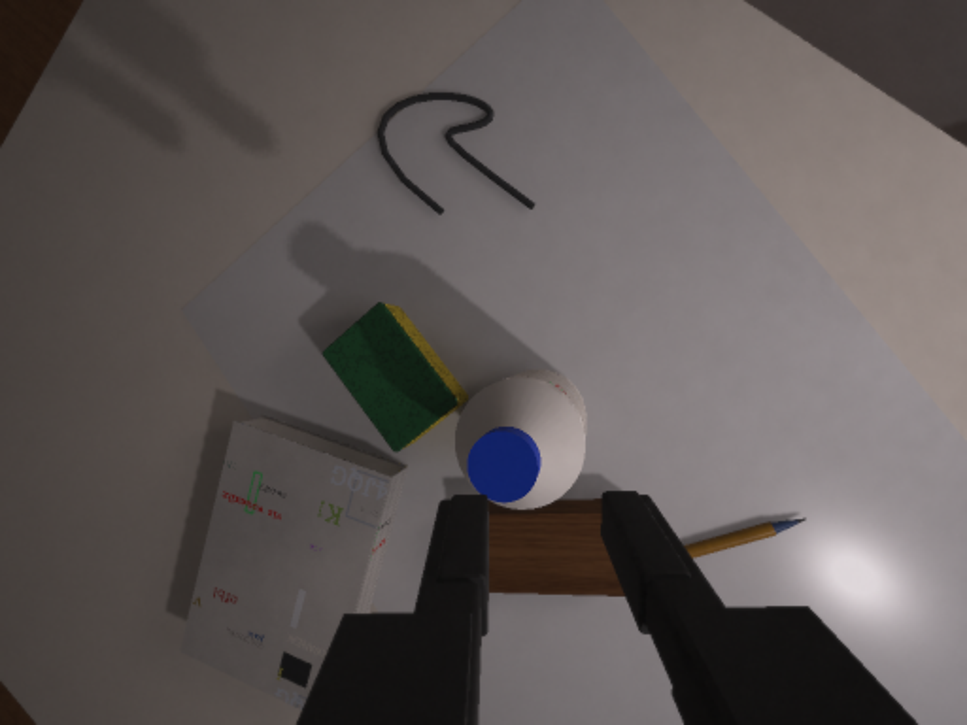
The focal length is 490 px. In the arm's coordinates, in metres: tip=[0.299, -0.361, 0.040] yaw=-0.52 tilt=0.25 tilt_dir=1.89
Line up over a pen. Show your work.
Pen: pixel (739, 537)
Where the gripper would land: (562, 444)
Error right in the image ~ 0.108 m
Error up in the image ~ -0.084 m
Image right, in the arm's axes = (cos(yaw), sin(yaw)) = (cos(-0.52), sin(-0.52)) = (0.868, -0.497)
Image up, in the arm's axes = (-sin(yaw), cos(yaw)) = (0.497, 0.868)
Move = error right * image right + error up * image up = 0.108 * (0.868, -0.497) + (-0.084) * (0.497, 0.868) = (0.052, -0.127) m
Target = tip + move = (0.299, -0.361) + (0.052, -0.127) = (0.351, -0.488) m
Length of the move = sqrt(0.052**2 + (-0.127)**2) = 0.137 m
Lined up already (within 0.02 m)? 0.137 >= 0.02, so no
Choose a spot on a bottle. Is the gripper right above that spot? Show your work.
Bottle: pixel (512, 450)
Where the gripper would land: (562, 444)
Error right in the image ~ -0.019 m
Error up in the image ~ 0.004 m
Image right, in the arm's axes = (cos(yaw), sin(yaw)) = (cos(-0.52), sin(-0.52)) = (0.868, -0.497)
Image up, in the arm's axes = (-sin(yaw), cos(yaw)) = (0.497, 0.868)
Move = error right * image right + error up * image up = -0.019 * (0.868, -0.497) + 0.004 * (0.497, 0.868) = (-0.015, 0.013) m
Target = tip + move = (0.299, -0.361) + (-0.015, 0.013) = (0.284, -0.348) m
Length of the move = sqrt((-0.015)**2 + 0.013**2) = 0.01985 m
Lined up (within 0.02 m)? 0.01985 < 0.02, so yes
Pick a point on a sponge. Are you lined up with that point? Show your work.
Sponge: pixel (395, 374)
Where the gripper would land: (562, 444)
Error right in the image ~ -0.119 m
Error up in the image ~ 0.030 m
Image right, in the arm's axes = (cos(yaw), sin(yaw)) = (cos(-0.52), sin(-0.52)) = (0.868, -0.497)
Image up, in the arm's axes = (-sin(yaw), cos(yaw)) = (0.497, 0.868)
Move = error right * image right + error up * image up = -0.119 * (0.868, -0.497) + 0.030 * (0.497, 0.868) = (-0.088, 0.085) m
Target = tip + move = (0.299, -0.361) + (-0.088, 0.085) = (0.211, -0.276) m
Length of the move = sqrt((-0.088)**2 + 0.085**2) = 0.122 m
Lined up (within 0.02 m)? 0.122 >= 0.02, so no
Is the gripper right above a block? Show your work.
Block: pixel (550, 550)
Where the gripper would land: (562, 444)
Error right in the image ~ -0.015 m
Error up in the image ~ -0.090 m
Image right, in the arm's axes = (cos(yaw), sin(yaw)) = (cos(-0.52), sin(-0.52)) = (0.868, -0.497)
Image up, in the arm's axes = (-sin(yaw), cos(yaw)) = (0.497, 0.868)
Move = error right * image right + error up * image up = -0.015 * (0.868, -0.497) + (-0.090) * (0.497, 0.868) = (-0.058, -0.071) m
Target = tip + move = (0.299, -0.361) + (-0.058, -0.071) = (0.241, -0.432) m
Length of the move = sqrt((-0.058)**2 + (-0.071)**2) = 0.092 m
Lined up (within 0.02 m)? 0.092 >= 0.02, so no
